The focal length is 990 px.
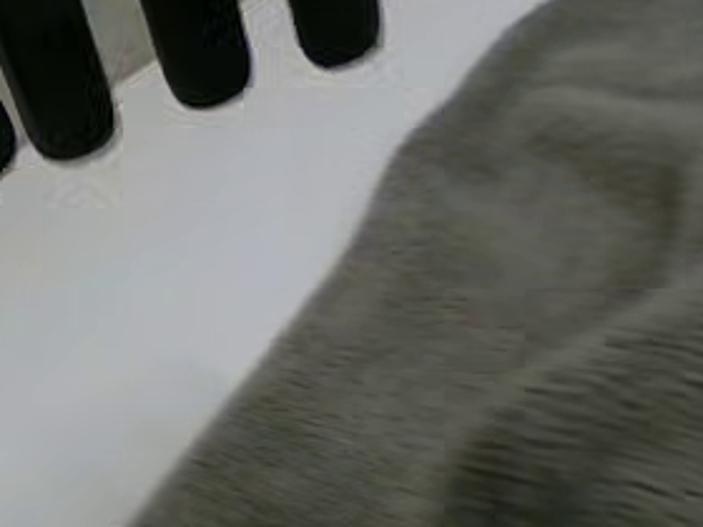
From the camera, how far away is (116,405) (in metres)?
0.360

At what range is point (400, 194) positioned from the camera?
15.12 inches

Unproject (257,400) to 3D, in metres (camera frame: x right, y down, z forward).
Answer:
(-0.031, 0.045, 0.320)

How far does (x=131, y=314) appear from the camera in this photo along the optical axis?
1.335 ft

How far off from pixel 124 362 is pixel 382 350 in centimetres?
11.7

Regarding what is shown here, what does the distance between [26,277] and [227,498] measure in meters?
0.232

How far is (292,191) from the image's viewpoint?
0.437 metres

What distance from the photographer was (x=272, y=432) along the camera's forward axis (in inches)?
12.02

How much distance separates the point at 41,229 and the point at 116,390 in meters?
0.180

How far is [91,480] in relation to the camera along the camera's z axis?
0.332m

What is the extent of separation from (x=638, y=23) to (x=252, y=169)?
0.184 meters

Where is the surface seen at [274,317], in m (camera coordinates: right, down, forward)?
(-0.029, 0.020, 0.364)

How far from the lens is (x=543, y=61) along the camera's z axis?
415 mm

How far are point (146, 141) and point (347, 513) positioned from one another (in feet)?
1.095

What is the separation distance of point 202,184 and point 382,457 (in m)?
0.233

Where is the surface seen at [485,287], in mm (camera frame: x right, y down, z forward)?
(43, 8, 324)

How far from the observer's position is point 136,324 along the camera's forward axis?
1.311 feet

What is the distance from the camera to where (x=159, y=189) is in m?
0.495
